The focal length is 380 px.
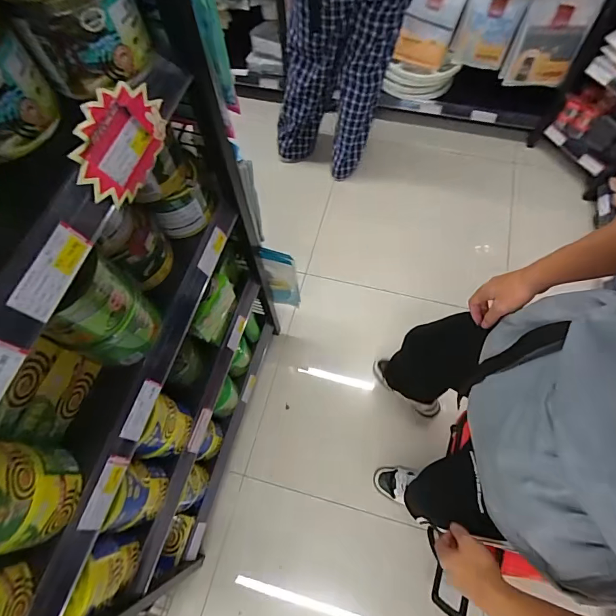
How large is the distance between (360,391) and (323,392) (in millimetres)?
162

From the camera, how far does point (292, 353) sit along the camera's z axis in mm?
1538

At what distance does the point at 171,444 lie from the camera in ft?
2.674

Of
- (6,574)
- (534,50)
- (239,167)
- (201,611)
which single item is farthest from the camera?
(534,50)

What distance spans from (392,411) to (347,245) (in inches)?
27.57

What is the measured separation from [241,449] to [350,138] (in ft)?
4.057

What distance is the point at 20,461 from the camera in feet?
1.517

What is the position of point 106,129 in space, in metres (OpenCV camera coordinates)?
(-0.217, -0.192, 0.411)

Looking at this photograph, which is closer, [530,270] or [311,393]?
[530,270]

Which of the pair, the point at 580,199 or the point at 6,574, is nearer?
the point at 6,574

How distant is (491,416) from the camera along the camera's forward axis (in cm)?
49.8

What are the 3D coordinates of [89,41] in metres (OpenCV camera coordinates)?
(-0.230, -0.280, 0.401)

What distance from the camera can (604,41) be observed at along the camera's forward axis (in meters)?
1.344

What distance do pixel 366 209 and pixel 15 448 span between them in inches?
56.41

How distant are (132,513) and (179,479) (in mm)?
166

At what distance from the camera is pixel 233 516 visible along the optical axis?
1279 mm

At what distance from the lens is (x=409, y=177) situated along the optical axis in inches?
65.82

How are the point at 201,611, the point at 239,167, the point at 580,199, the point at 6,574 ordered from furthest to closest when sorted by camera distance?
the point at 580,199 > the point at 201,611 > the point at 239,167 > the point at 6,574

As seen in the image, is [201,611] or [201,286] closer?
[201,286]

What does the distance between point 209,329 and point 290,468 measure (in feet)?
2.365

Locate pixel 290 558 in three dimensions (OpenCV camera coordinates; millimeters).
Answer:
(-59, 862, 1309)

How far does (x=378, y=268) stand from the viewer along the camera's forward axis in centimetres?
164.4

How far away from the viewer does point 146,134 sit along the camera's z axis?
454 mm
